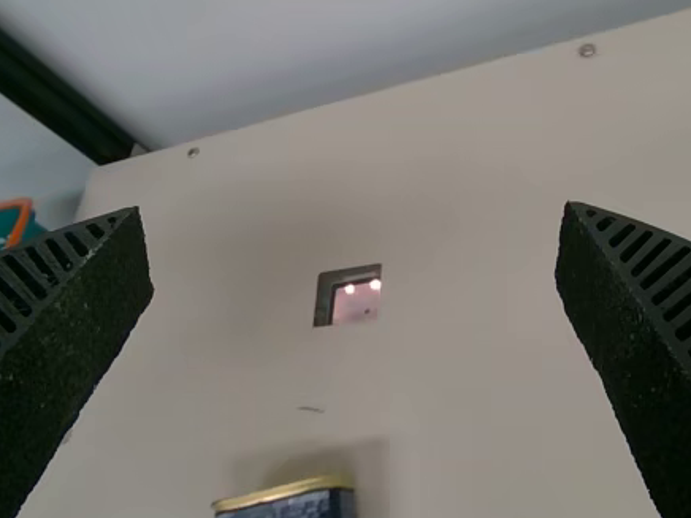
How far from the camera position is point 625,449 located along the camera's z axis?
14.96 inches

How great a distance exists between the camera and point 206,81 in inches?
28.05

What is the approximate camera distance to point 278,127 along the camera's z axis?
0.68 m

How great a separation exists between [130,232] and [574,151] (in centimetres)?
44.1

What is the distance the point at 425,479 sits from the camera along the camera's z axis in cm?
43.4

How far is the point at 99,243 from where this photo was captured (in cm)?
10.5

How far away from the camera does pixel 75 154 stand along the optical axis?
0.86m

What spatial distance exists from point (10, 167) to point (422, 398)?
730 millimetres

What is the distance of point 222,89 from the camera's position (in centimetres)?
72.0

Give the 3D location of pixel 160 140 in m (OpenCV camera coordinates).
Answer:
(-0.237, -0.154, 0.816)

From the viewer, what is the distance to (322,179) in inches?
23.90

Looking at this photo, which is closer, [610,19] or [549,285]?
[549,285]

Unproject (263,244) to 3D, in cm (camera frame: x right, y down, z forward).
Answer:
(-7.7, -1.4, 60.6)

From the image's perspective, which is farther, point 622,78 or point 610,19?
point 610,19

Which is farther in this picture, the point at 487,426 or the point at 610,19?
the point at 610,19

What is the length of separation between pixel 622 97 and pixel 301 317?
1.066ft

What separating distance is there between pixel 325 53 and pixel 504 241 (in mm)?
302
